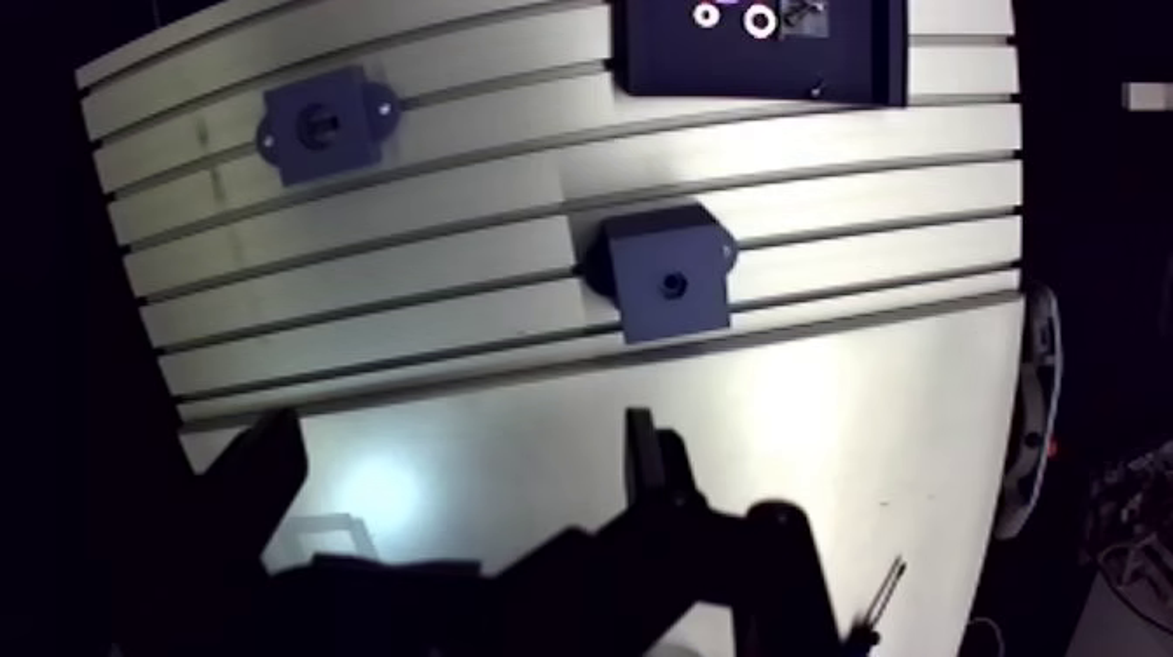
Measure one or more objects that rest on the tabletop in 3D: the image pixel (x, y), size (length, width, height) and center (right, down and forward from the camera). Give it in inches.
1. dark blue block: [669, 268]; [3.2, 3.1, 2.7]; [2.3, -1.7, 18.6] in
2. dark blue block: [336, 121]; [4.5, 2.9, 1.1]; [-7.6, -5.9, 17.8] in

